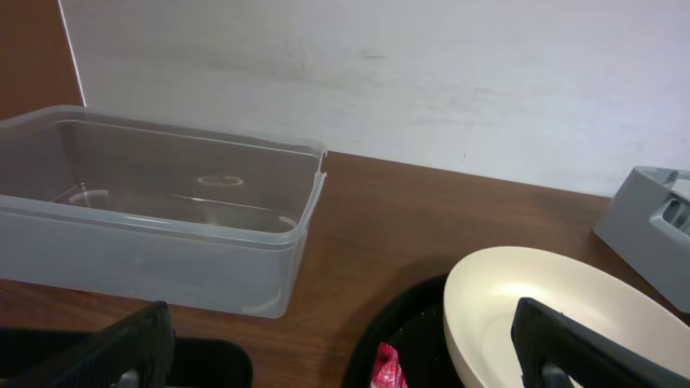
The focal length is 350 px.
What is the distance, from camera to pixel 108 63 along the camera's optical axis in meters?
0.604

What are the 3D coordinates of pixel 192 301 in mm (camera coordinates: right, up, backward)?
(-128, -89, -290)

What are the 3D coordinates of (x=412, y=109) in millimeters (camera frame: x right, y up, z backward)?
(108, 141, -577)

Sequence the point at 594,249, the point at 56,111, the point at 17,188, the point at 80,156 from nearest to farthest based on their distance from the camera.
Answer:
the point at 17,188 < the point at 56,111 < the point at 80,156 < the point at 594,249

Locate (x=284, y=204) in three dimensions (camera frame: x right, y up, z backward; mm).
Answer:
(-77, -12, -430)

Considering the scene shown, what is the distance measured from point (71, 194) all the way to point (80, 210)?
227 millimetres

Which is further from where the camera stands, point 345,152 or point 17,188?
point 345,152

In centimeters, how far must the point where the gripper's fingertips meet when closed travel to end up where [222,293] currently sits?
21.3

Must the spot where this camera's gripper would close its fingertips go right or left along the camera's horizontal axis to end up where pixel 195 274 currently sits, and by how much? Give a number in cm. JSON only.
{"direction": "left", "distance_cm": 11.4}

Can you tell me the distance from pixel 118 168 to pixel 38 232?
185 mm

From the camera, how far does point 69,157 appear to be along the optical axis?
1.334ft

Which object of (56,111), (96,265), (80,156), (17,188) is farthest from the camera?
(80,156)

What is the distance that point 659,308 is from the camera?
294mm

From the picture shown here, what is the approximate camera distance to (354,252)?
0.393 metres

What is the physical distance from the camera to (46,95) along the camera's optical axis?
57.9 cm

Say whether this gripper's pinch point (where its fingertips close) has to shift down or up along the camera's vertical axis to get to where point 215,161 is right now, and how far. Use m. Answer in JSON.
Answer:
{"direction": "up", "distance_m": 0.073}

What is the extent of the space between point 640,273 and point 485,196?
0.698 ft

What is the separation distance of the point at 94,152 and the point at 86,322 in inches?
8.85

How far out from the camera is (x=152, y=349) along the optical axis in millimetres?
85

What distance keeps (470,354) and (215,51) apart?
0.565 m

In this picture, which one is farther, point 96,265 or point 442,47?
point 442,47

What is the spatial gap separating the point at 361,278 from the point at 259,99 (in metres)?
0.386

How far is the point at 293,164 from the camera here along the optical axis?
0.393 meters

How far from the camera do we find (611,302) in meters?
0.312

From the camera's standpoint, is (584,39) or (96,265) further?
(584,39)

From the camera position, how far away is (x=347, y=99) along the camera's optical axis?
58.3 cm

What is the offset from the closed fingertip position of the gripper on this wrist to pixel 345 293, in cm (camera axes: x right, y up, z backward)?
(0.0, -6.2, -24.2)
